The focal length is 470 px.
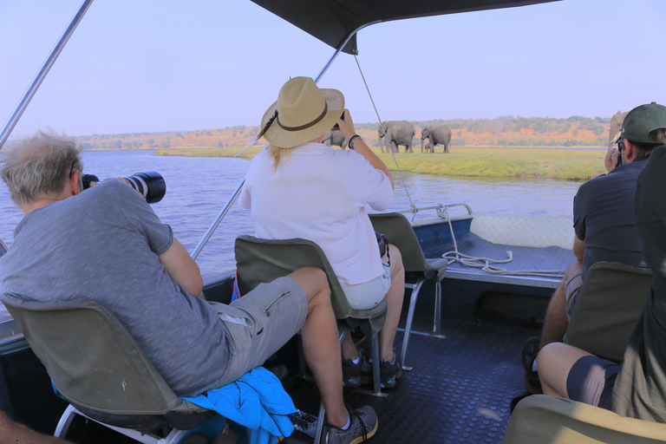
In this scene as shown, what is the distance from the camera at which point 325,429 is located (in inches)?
59.6

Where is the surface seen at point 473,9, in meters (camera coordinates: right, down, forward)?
(0.73, -1.10, 2.47)

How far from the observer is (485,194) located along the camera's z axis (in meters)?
19.6

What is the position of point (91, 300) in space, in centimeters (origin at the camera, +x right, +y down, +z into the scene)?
(-48, 16, 95)

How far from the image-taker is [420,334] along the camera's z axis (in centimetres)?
260

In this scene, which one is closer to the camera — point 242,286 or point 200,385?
point 200,385

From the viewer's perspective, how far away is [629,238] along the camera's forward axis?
151 centimetres

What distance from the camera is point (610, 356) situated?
1185 millimetres

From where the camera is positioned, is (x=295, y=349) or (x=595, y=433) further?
(x=295, y=349)

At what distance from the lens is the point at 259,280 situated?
5.27 ft

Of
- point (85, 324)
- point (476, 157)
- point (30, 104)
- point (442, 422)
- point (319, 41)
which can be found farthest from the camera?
point (476, 157)

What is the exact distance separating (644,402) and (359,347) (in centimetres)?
155

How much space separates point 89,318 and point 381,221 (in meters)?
1.51

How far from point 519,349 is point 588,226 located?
97cm

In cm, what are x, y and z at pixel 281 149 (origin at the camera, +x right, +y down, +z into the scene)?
(-17, -24, 155)

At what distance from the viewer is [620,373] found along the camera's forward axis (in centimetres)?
78

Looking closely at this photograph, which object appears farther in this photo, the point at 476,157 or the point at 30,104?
the point at 476,157

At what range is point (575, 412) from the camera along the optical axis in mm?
617

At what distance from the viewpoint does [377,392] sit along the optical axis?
1938 mm

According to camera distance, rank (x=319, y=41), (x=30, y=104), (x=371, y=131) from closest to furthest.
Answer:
(x=30, y=104)
(x=319, y=41)
(x=371, y=131)

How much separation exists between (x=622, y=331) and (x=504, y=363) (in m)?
1.11

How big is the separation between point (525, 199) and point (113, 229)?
61.3 ft

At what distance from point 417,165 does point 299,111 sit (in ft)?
89.7
